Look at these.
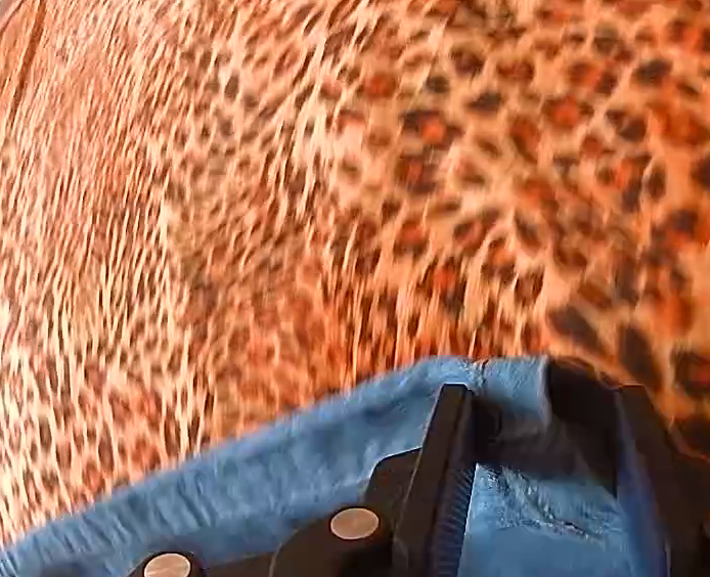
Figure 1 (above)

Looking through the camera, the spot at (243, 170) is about 29.1 cm away.
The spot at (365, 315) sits 22.6 cm from the camera.
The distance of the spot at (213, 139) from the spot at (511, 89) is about 15.7 cm.
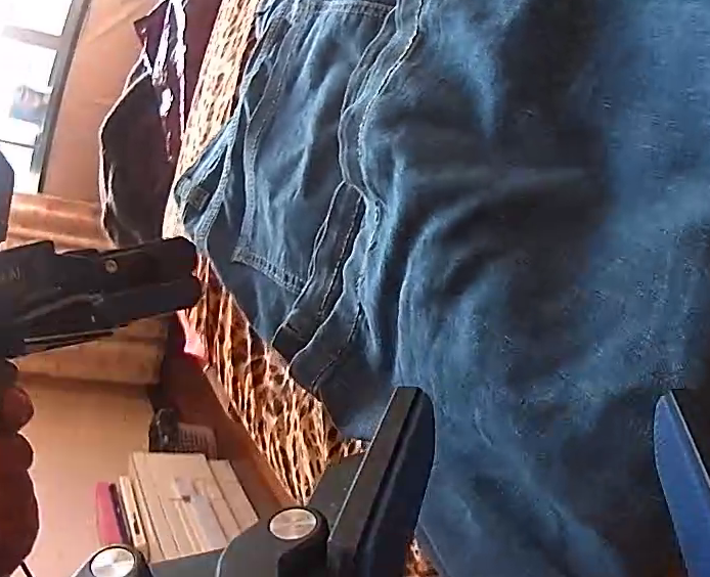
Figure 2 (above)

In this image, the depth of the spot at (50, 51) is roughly 247.6 cm.
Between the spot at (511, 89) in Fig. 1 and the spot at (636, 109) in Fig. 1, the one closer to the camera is the spot at (636, 109) in Fig. 1.
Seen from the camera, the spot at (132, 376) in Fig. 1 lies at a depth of 28.3 cm.
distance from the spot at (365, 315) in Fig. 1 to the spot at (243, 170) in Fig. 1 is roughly 10.7 cm
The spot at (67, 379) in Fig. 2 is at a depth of 299.6 cm.
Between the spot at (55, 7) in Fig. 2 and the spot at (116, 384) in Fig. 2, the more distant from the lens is the spot at (116, 384) in Fig. 2.
